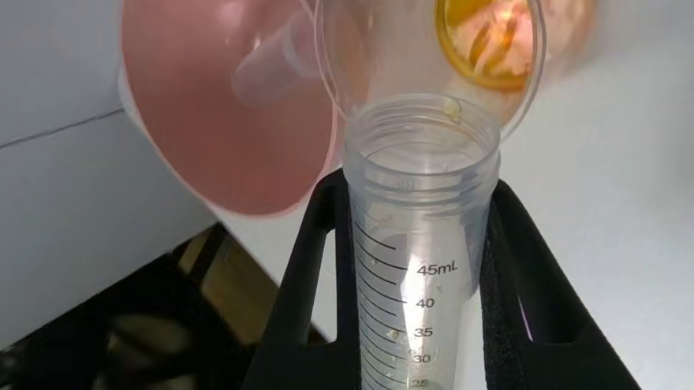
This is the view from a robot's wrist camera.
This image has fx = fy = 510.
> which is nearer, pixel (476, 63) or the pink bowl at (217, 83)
pixel (476, 63)
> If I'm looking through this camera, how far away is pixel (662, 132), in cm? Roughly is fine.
23 cm
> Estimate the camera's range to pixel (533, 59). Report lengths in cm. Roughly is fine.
24 cm
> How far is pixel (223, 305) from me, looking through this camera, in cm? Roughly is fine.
114 cm
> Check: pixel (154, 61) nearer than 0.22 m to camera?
no
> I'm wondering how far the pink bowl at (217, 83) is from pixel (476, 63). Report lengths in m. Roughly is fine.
0.17 m
